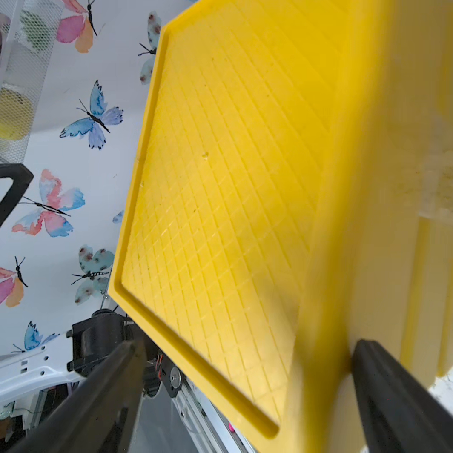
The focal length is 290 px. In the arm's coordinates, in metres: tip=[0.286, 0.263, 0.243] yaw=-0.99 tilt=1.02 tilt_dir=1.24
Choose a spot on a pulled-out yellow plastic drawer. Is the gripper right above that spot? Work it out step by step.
Pulled-out yellow plastic drawer: at (296, 241)
Going straight down, the gripper lands at: (275, 353)
Error right in the image ≈ 0.011 m
Error up in the image ≈ 0.038 m
Image right, in the arm's axes = (cos(yaw), sin(yaw)) = (cos(-0.99), sin(-0.99)) = (0.549, -0.836)
Image up, in the arm's axes = (-sin(yaw), cos(yaw)) = (0.836, 0.549)
Move = error right × image right + error up × image up = 0.011 × (0.549, -0.836) + 0.038 × (0.836, 0.549) = (0.038, 0.012) m
New position = tip + move = (0.286, 0.263) + (0.038, 0.012) = (0.324, 0.275) m
Length of the move = √(0.038² + 0.012²) = 0.040 m
Lined up (within 0.02 m)? 0.040 ≥ 0.02, so no
